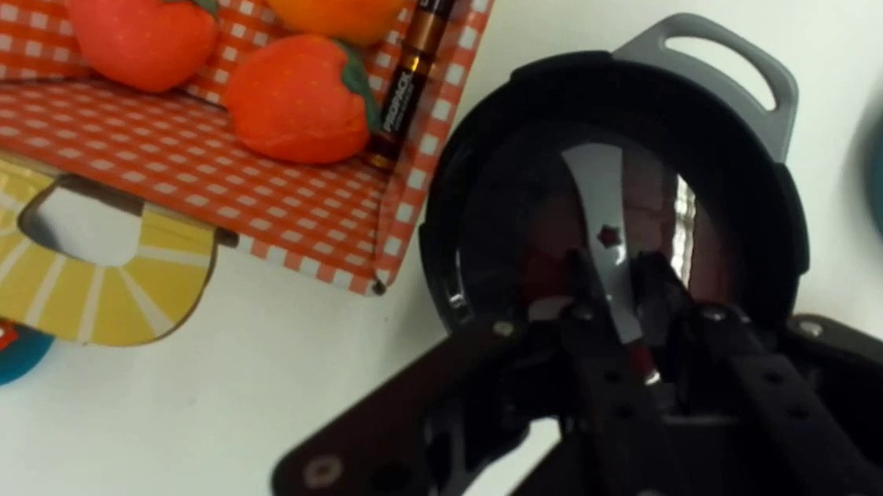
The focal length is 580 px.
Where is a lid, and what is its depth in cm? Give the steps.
Pixel: (601, 189)
Endpoints: (461, 223), (708, 214)
Apparent span = √((708 − 461)² + (223 − 214)²) = 247 px
Real span ≈ 7.8 cm
Depth = focal length × real span / apparent span = 580 × 7.8 / 247 = 18.3 cm
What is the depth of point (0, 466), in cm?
28.9
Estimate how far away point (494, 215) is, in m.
0.186
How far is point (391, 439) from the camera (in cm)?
9.0
